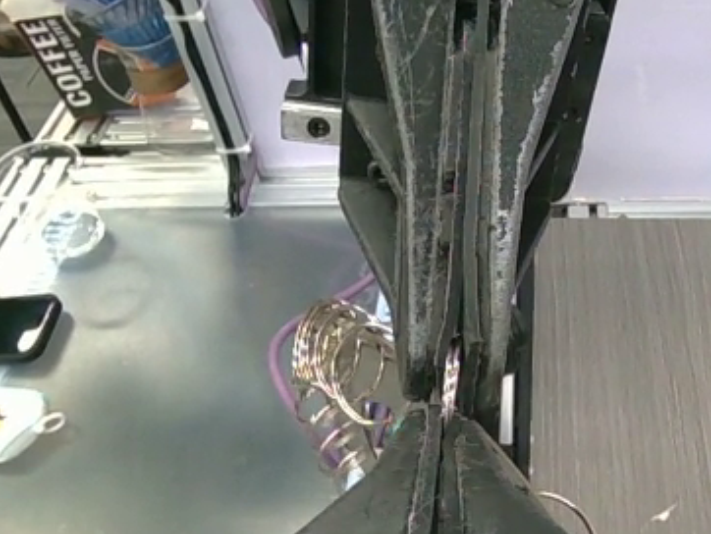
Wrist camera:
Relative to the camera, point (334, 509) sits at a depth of 9.4 centimeters.
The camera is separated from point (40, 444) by 67.2 centimeters.
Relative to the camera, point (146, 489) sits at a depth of 62.2 centimeters.
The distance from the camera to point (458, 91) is 14.4 centimeters.
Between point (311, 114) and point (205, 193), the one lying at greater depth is point (205, 193).
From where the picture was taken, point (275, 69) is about 77.7 centimeters away.
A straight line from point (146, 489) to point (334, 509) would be 57.2 centimeters long.
